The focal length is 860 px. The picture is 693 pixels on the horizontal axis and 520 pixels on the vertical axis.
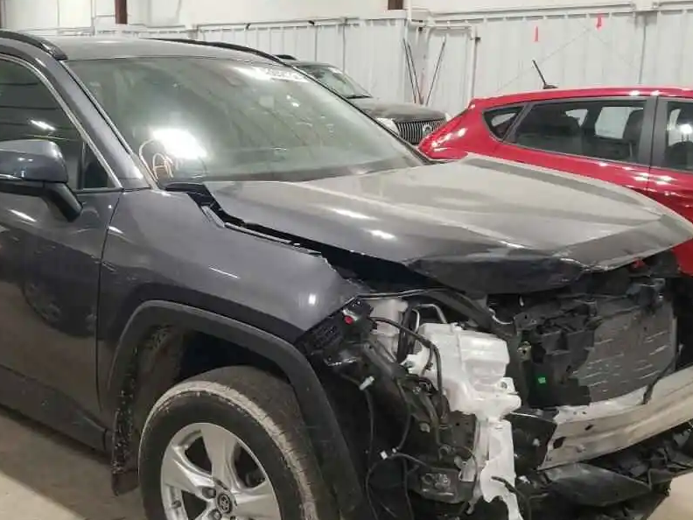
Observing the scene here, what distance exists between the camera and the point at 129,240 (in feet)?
8.35

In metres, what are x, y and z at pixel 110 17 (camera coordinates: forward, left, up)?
(16.15, 4.45, 4.57)

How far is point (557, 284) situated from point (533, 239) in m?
0.15

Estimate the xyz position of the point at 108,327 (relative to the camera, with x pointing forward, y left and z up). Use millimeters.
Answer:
(2611, 737, -209)

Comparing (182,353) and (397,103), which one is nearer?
(182,353)

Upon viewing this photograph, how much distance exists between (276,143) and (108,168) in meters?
0.66

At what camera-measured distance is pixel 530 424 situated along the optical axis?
2.13 m

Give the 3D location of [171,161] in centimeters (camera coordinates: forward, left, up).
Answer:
(277, 57, 32)

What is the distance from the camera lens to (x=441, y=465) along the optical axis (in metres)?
2.06

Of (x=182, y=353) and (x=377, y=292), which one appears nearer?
(x=377, y=292)

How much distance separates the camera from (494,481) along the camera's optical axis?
81.2 inches

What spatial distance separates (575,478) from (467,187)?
1.01 metres

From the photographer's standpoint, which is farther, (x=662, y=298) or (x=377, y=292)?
(x=662, y=298)

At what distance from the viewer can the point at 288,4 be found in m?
12.9

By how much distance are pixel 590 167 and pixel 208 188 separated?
12.2 feet

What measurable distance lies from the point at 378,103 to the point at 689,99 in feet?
13.8

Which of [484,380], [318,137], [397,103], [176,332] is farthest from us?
[397,103]

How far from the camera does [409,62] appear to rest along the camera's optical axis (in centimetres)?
1067

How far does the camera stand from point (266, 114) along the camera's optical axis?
10.7 feet

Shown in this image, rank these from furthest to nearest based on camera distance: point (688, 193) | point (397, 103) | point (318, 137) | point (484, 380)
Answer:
point (397, 103), point (688, 193), point (318, 137), point (484, 380)

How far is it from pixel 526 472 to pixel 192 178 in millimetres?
1349

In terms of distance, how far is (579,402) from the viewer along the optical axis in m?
2.33

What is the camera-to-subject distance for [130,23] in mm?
15627
